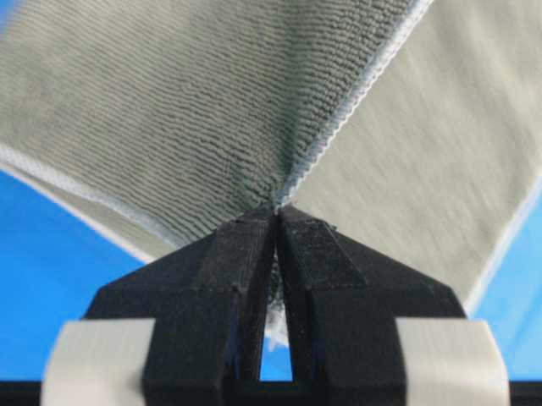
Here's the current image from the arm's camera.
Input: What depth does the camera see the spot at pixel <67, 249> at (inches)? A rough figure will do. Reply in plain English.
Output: The camera sees the spot at pixel <67, 249> at a depth of 11 in.
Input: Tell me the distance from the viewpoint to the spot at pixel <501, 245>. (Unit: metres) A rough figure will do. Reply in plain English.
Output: Measured from the camera, the spot at pixel <501, 245> is 0.29 m away.
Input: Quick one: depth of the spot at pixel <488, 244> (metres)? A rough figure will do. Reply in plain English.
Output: The distance between the lens and the spot at pixel <488, 244> is 0.28 m.
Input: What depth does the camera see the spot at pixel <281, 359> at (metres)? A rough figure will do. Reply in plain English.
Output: The camera is separated from the spot at pixel <281, 359> by 0.28 m.
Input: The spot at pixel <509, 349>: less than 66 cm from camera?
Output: yes
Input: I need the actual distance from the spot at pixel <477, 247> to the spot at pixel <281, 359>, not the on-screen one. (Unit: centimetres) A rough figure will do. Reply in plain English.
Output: The real-world distance between the spot at pixel <477, 247> and the spot at pixel <281, 359> is approximately 12 cm.
